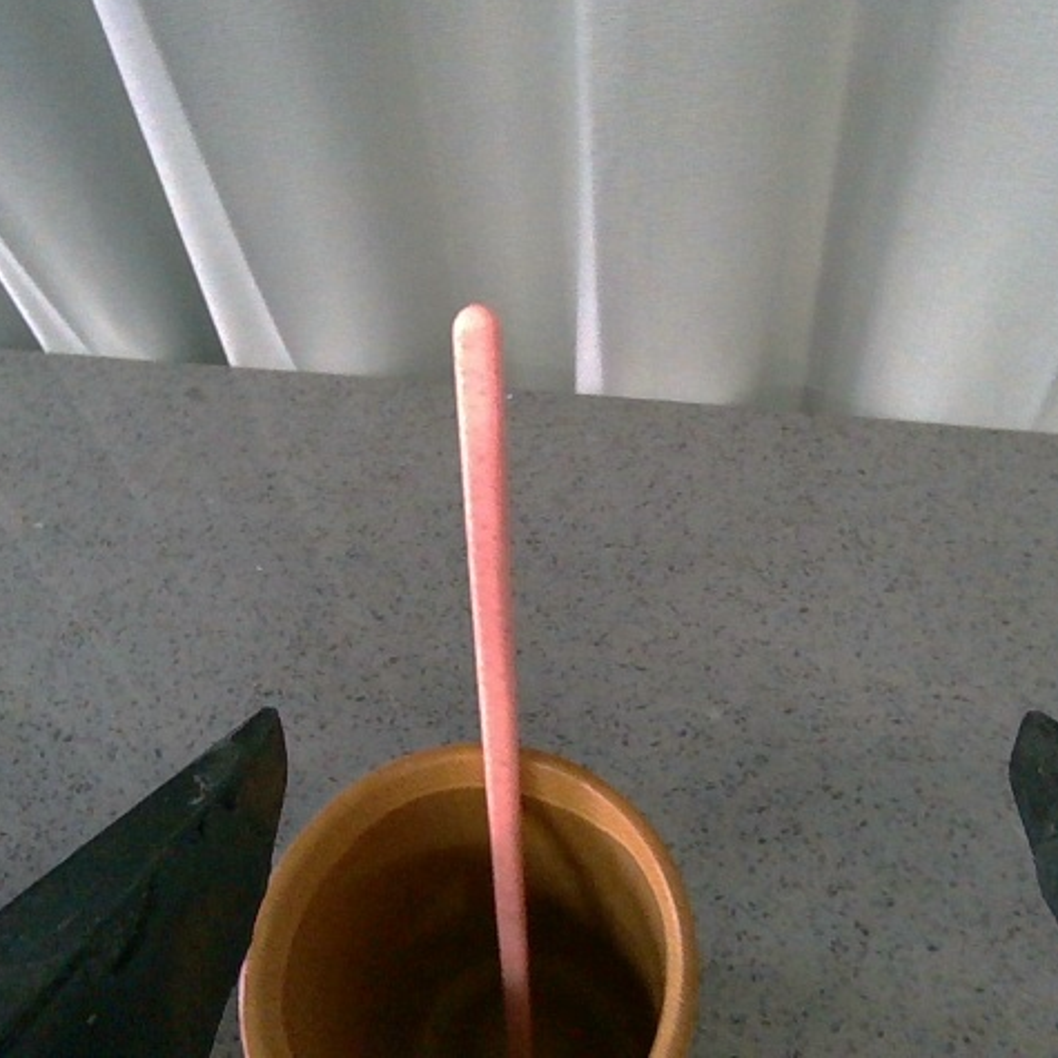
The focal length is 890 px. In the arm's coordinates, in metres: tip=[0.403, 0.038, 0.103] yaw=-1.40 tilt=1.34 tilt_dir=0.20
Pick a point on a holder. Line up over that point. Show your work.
Holder: pixel (471, 912)
Where the gripper would land: (643, 983)
Gap right in the picture ≈ -0.041 m
Gap up in the picture ≈ 0.035 m
Picture right, in the arm's axes = (cos(yaw), sin(yaw)) = (cos(-1.40), sin(-1.40)) = (0.170, -0.985)
Picture up, in the arm's axes = (-sin(yaw), cos(yaw)) = (0.985, 0.170)
Move = gap right × picture right + gap up × picture up = -0.041 × (0.170, -0.985) + 0.035 × (0.985, 0.170) = (0.028, 0.046) m
New position = tip + move = (0.403, 0.038) + (0.028, 0.046) = (0.431, 0.084) m
Length of the move = √(0.028² + 0.046²) = 0.054 m
Lined up to begin with (within 0.02 m)? 0.054 ≥ 0.02, so no
